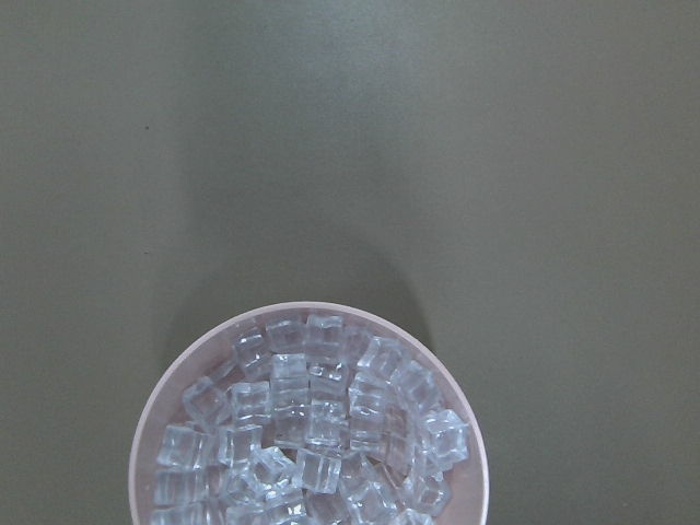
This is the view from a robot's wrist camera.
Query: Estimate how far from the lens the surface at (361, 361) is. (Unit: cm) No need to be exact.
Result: 31
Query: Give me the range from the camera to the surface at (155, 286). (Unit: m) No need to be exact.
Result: 0.38
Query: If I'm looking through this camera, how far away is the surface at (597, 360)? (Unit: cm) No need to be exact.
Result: 37
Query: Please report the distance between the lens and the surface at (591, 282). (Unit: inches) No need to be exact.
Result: 15
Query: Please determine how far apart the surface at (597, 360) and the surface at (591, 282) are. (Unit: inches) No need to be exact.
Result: 2
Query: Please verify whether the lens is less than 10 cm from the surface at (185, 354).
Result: No.
